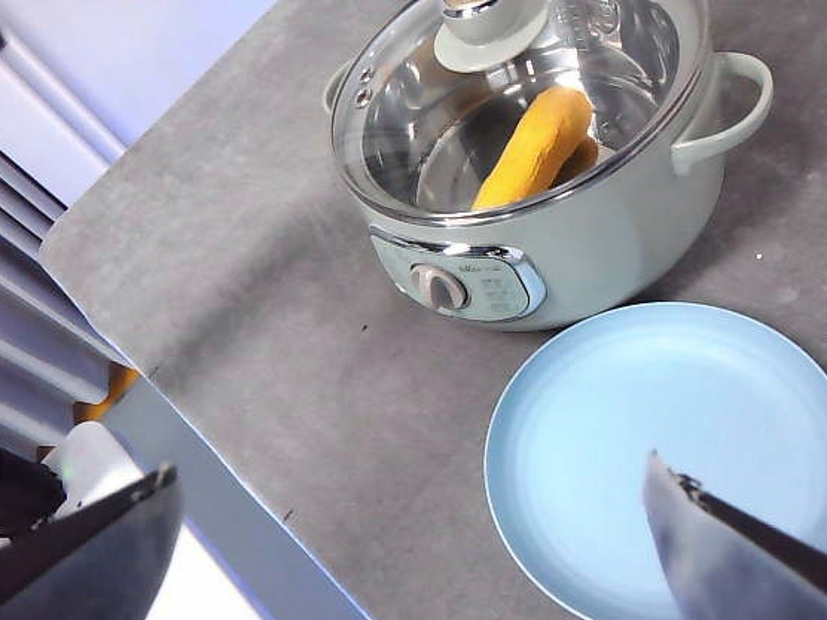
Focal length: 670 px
In the wrist-mounted camera's picture, how far above or below the tool's aim does the yellow corn seen at x=554, y=122 appear (centimeters)? Digits only. Use signs: + is up.
Answer: +5.5
Is the gap between the fingertips and the plate seen at x=696, y=382 smaller than 10cm? Write 1 for yes and 0 for no.
Answer: 0
how much left or right till im lined up with the yellow corn seen at x=554, y=122
I need it in centimeters. Digits only. Count right as positive.
Answer: +9.2
In gripper-forward terms, how far away is the yellow corn seen at x=554, y=122 from the tips (centimeters)? Digits only.
Answer: 36.3
